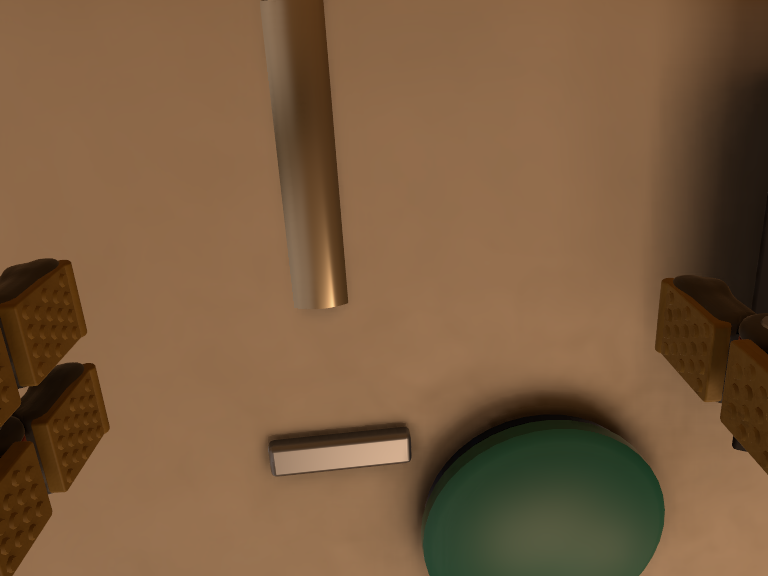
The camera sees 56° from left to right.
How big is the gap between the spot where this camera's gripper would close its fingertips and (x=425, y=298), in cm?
16.4

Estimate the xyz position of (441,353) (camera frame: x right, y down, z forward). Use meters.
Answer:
(0.027, 0.031, 0.342)

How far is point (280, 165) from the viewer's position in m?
0.301

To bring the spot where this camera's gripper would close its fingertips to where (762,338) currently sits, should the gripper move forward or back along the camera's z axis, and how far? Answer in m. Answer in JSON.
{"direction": "back", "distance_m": 0.035}

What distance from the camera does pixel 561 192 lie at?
0.318 metres

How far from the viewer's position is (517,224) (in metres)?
0.322

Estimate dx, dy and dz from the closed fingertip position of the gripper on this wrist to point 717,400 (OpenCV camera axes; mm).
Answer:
(71, 14, -22)

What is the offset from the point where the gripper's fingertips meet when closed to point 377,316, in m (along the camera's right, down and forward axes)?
(-0.001, 0.004, 0.163)

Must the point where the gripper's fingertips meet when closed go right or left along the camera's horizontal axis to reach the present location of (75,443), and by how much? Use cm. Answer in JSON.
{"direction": "left", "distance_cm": 6.5}

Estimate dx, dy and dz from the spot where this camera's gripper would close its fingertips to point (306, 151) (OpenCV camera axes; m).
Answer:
(-0.030, -0.066, 0.128)

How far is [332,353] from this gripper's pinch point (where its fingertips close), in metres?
0.171

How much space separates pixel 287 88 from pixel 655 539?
0.942 ft

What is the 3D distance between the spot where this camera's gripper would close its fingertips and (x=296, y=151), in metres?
0.148

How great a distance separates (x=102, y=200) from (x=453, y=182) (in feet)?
0.489

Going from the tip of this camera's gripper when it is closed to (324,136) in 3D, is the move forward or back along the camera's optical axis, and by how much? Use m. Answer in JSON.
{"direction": "forward", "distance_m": 0.128}

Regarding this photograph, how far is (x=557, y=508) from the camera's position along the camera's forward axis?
35.5cm

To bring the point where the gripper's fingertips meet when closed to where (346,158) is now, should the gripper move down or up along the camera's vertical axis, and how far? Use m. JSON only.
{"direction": "up", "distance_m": 0.064}

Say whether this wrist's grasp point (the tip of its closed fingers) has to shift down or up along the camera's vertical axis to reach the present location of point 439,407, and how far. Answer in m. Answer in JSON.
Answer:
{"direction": "down", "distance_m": 0.049}

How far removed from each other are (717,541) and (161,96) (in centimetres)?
37.2

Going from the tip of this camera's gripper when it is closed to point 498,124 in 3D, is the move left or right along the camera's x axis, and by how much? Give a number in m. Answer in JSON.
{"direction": "right", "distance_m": 0.051}
